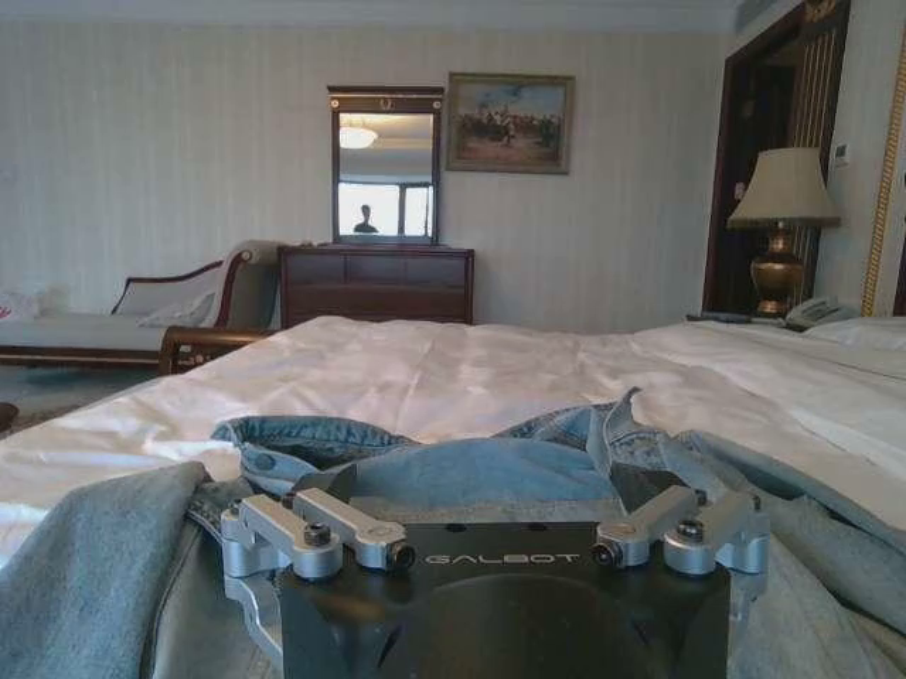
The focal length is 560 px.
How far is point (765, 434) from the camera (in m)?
0.772
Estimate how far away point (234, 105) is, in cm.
361.9
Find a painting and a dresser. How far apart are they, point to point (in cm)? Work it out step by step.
Painting: at (511, 120), depth: about 360.2 cm
Dresser: at (354, 282), depth: about 331.2 cm
Difference across the image: about 144.4 cm
Depth difference = 360.2 - 331.2 = 29.0 cm
Straight-line distance = sqrt(difference across the image^2 + depth difference^2) = sqrt(144.4^2 + 29.0^2) = 147.3 cm
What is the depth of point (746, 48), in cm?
325.3
